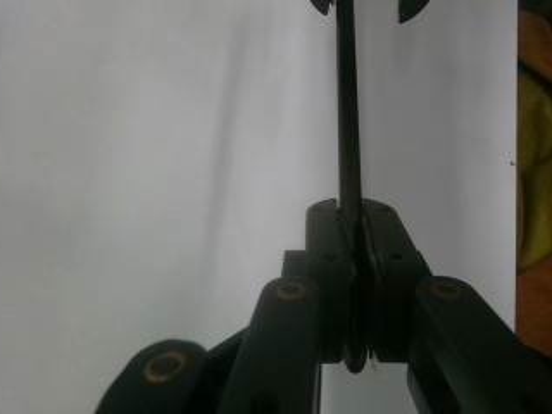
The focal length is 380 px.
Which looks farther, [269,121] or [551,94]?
[551,94]

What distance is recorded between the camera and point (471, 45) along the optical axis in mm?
189

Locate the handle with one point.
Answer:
(347, 104)

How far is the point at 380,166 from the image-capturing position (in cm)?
17.6

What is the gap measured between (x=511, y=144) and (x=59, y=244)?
21.7cm

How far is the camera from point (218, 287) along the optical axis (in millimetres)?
164

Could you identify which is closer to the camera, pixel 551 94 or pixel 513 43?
pixel 513 43

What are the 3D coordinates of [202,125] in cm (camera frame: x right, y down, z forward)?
(-3.3, -3.8, 17.8)

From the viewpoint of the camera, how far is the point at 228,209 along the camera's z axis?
171 mm

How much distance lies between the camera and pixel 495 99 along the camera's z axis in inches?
7.23

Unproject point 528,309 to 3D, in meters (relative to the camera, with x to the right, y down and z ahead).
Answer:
(0.166, 0.068, 0.229)

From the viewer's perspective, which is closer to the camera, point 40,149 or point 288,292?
point 288,292

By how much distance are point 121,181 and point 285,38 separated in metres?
0.10

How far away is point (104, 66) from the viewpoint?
18.3 centimetres

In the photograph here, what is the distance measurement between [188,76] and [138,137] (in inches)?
1.47

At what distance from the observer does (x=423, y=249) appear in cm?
16.8

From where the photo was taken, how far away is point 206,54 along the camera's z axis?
18.6cm

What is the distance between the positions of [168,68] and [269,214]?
0.282ft
